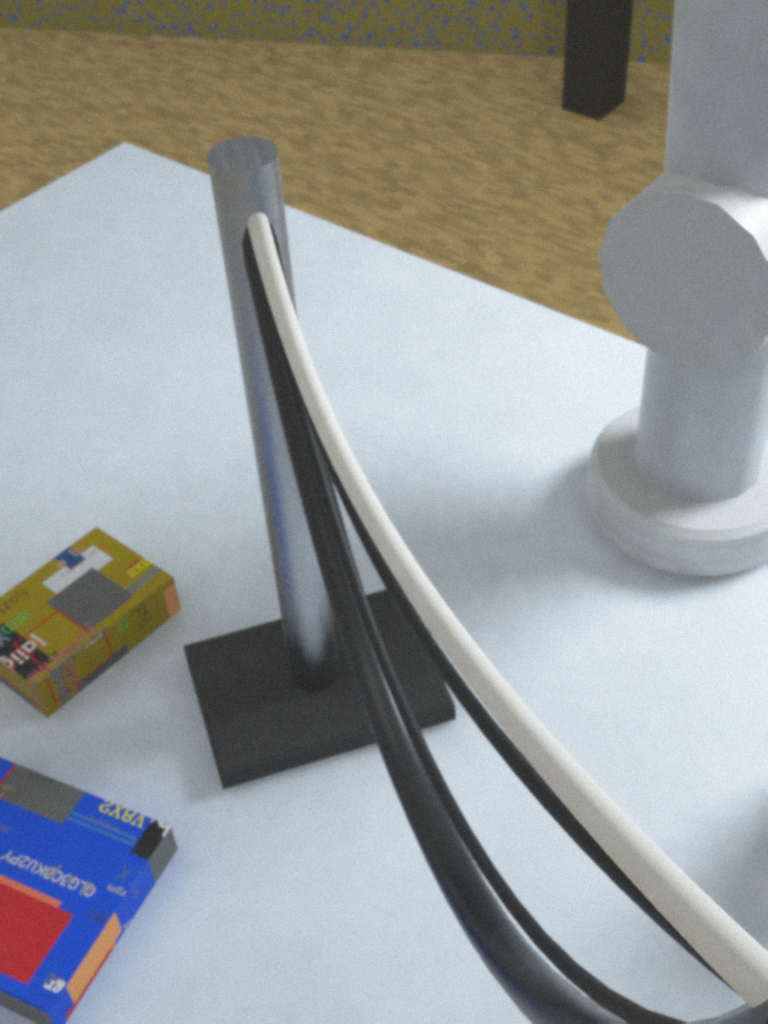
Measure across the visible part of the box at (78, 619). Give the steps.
Physical span ≈ 6.7 cm
Endpoints: (38, 569), (114, 662)
Span in pixels = √((114 - 38)² + (662 - 569)²) = 120 px
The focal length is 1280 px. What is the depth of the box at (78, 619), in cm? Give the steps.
Depth = focal length × physical span / span in pixels = 1280 × 6.7 / 120 = 71.5 cm
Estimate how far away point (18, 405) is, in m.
0.835
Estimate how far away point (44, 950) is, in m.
0.536
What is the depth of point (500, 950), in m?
0.347
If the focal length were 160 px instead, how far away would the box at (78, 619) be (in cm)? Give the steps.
Depth = focal length × physical span / span in pixels = 160 × 6.7 / 120 = 8.9 cm
